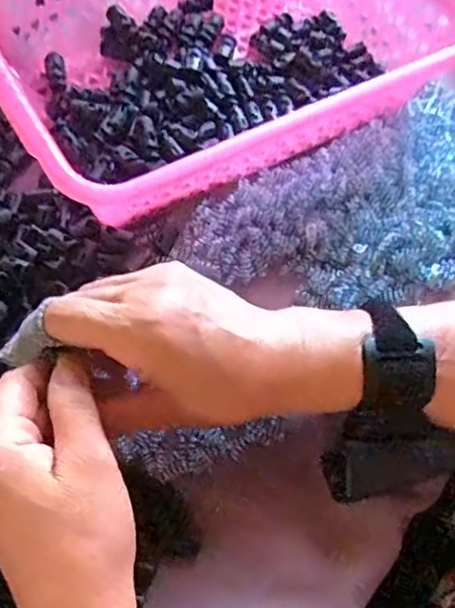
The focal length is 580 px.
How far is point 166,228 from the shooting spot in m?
0.39

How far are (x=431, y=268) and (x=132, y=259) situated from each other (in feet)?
0.65

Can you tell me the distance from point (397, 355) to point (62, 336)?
16.3 centimetres

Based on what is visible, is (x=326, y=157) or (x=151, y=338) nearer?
(x=151, y=338)

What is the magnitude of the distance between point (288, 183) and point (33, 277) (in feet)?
0.59

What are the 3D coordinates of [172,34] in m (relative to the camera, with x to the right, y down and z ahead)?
(-0.043, -0.199, 0.475)

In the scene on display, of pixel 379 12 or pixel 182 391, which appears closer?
pixel 182 391

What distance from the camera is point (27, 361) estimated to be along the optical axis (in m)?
0.27

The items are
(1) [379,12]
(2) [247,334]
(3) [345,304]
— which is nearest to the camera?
(2) [247,334]

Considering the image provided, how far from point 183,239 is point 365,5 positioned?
0.25 metres

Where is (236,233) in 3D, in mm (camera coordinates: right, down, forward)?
(5, -44, 394)

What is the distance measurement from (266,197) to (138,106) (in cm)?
11.2

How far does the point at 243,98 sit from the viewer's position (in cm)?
45.1

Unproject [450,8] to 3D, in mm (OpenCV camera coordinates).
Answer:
(154, -200, 448)

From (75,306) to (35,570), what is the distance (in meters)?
0.11

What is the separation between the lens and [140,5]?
48.2 cm

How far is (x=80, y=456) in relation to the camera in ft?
0.74

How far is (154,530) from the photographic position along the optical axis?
0.29m

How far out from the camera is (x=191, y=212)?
1.317 feet

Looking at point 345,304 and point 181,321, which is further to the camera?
point 345,304

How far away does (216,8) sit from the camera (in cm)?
50.5

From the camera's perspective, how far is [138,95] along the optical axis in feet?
1.42

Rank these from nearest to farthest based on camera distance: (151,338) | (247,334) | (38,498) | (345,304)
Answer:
(38,498), (151,338), (247,334), (345,304)
